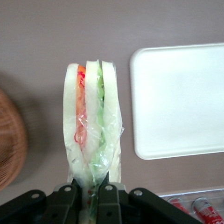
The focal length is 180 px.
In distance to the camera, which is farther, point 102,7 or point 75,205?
point 102,7

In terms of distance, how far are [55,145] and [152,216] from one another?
1.275 ft

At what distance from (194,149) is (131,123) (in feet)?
0.594

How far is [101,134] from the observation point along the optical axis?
127 mm

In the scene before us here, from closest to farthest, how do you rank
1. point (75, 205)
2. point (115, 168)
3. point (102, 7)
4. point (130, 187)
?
point (75, 205) → point (115, 168) → point (102, 7) → point (130, 187)

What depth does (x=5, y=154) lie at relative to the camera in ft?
1.401

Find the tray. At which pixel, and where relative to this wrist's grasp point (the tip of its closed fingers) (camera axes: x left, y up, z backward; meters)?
[199, 98], offset (-0.217, 0.087, -0.264)

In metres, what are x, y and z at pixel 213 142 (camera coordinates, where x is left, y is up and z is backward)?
(-0.262, -0.078, -0.457)

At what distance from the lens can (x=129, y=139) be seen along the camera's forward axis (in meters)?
0.451

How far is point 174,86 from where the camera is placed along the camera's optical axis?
16.49 inches

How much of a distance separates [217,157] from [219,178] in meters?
0.068

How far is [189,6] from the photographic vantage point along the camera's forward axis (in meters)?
0.381

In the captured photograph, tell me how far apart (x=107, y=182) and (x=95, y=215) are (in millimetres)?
22

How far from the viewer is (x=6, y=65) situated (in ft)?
1.298

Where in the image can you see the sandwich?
(92,126)

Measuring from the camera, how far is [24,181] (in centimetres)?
46.4

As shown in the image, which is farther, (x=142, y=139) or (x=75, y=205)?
(x=142, y=139)

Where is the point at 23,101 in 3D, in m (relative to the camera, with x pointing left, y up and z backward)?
(0.200, 0.024, -0.416)

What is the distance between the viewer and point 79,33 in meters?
0.387
